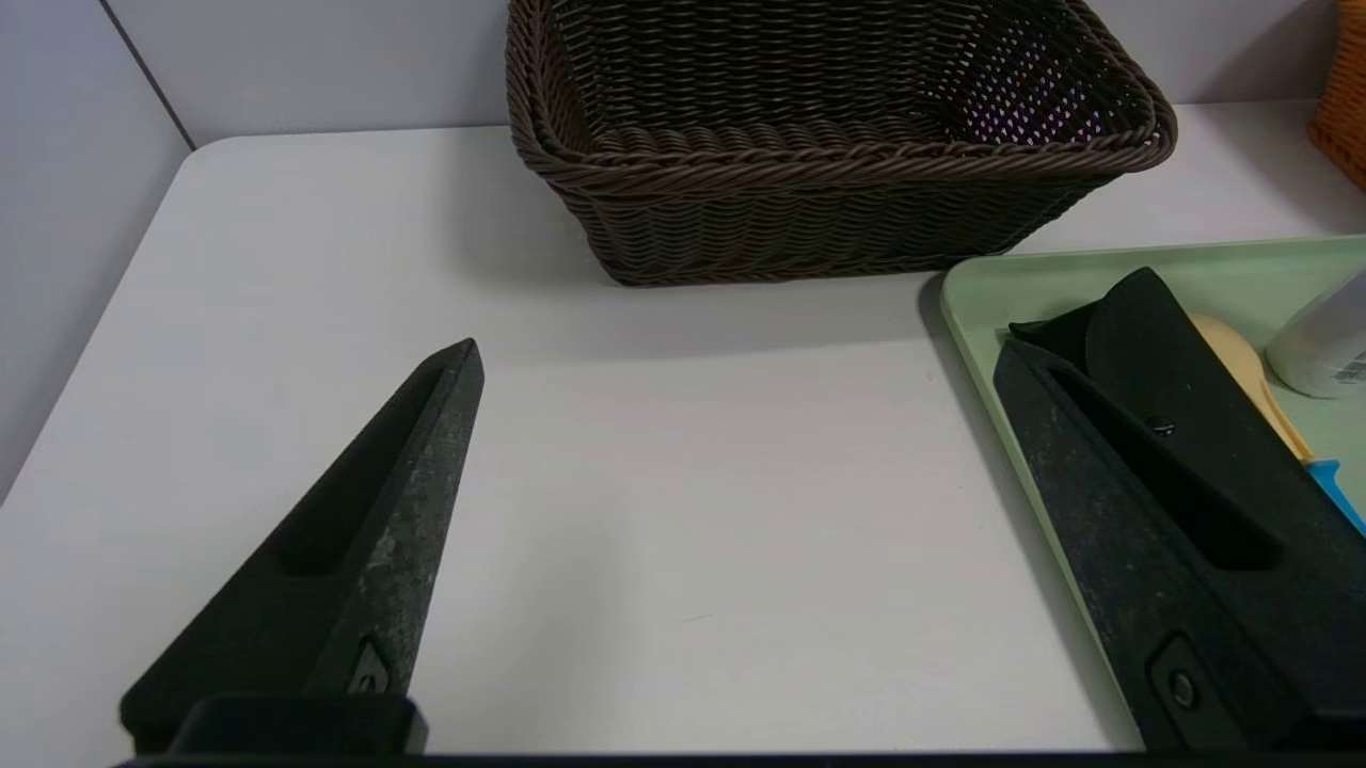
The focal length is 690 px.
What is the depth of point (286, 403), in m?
0.319
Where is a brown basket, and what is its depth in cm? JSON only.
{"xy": [804, 177], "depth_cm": 27.5}
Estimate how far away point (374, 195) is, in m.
0.411
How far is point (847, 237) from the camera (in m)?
0.336
